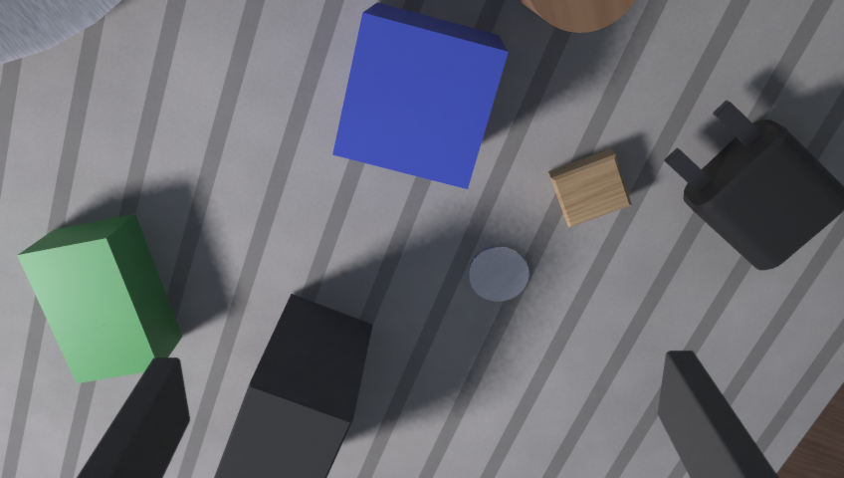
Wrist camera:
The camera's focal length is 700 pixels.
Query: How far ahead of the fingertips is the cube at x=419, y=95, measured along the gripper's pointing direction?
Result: 13 centimetres
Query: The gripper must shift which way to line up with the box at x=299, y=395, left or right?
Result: Left
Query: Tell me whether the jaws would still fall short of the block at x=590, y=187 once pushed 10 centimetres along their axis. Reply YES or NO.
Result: YES
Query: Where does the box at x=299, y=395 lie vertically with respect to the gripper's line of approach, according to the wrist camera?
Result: Down: 8 centimetres
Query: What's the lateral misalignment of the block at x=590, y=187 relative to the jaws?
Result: Right: 6 centimetres
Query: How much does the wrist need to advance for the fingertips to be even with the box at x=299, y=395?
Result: 11 centimetres
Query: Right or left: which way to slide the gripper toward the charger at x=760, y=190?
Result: Right
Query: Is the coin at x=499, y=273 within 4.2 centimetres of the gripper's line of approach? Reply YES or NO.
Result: NO
